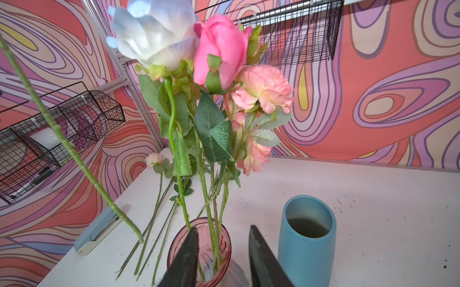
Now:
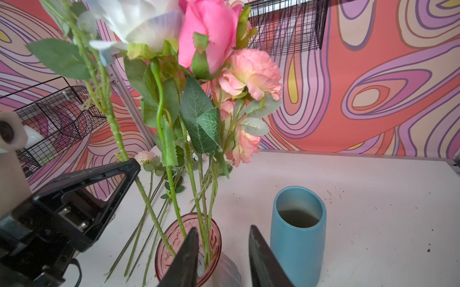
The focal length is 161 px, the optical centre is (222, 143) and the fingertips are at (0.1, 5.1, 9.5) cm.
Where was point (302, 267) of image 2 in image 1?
[311, 277]
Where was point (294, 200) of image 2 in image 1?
[304, 210]
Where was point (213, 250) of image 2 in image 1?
[222, 254]
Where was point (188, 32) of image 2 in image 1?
[203, 53]
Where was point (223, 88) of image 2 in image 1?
[236, 103]
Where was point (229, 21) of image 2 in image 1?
[240, 43]
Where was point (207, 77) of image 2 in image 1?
[220, 92]
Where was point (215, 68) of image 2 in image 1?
[227, 84]
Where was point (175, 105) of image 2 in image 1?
[185, 116]
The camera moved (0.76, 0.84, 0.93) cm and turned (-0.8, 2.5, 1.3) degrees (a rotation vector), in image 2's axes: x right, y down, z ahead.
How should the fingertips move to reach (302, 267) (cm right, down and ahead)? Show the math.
Match in image 1: (311, 277)
Lens distortion: small
Without the rotation = (311, 277) rotated by (0.8, -2.5, -1.3) degrees = (304, 268)
Disparity in x = 304 - 302 = 2 px, too small to triangulate
Estimated depth ≈ 26.4 cm
Right of the camera ≈ 13.3 cm
Down from the camera ≈ 19.1 cm
Offset = (right, down, depth) - fingertips = (13.3, 19.1, 26.4) - (0.1, 5.1, 9.5) = (13.2, 14.0, 16.9) cm
Between the fingers? no
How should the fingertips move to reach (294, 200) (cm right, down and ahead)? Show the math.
Match in image 1: (304, 210)
Lens distortion: small
Without the rotation = (304, 210) rotated by (0.8, -2.5, -1.3) degrees = (296, 204)
Disparity in y = 204 - 200 = 4 px, too small to triangulate
Estimated depth ≈ 27.6 cm
Right of the camera ≈ 12.5 cm
Down from the camera ≈ 9.3 cm
Offset = (right, down, depth) - fingertips = (12.5, 9.3, 27.6) - (0.1, 5.1, 9.5) = (12.4, 4.2, 18.1) cm
Between the fingers? no
